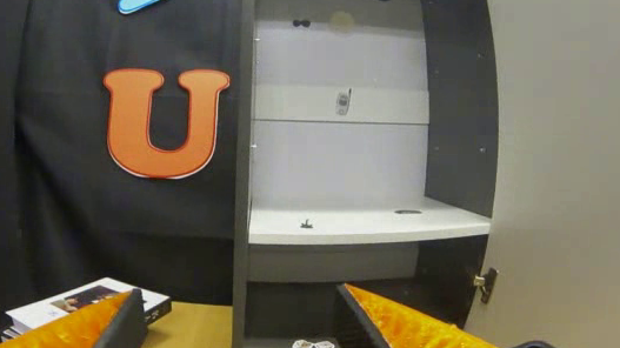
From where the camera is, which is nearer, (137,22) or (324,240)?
(324,240)

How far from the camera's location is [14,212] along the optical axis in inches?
26.75

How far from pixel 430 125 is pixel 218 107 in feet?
1.460

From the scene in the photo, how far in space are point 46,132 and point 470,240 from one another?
89.4 cm

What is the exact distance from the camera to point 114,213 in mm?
768

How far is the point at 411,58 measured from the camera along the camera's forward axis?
2.291 feet

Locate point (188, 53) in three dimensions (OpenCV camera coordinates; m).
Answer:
(-0.276, -0.315, 0.794)

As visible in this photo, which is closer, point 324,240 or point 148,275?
point 324,240

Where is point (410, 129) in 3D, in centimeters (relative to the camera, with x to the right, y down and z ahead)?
(19.3, -9.1, 69.9)

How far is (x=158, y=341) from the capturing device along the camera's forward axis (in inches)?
23.97

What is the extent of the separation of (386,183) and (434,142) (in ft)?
0.416

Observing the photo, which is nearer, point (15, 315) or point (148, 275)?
point (15, 315)

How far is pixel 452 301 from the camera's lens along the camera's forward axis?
54.7cm

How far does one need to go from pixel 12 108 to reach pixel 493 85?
0.965m

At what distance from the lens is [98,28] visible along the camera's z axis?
756mm

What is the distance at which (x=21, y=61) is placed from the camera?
668 mm

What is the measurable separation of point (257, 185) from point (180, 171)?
0.671ft

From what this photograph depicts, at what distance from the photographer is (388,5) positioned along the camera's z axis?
0.678 m

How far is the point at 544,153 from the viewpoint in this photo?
383mm

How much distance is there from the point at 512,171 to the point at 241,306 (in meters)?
0.389

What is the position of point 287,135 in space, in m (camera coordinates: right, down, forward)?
(-0.040, -0.078, 0.676)
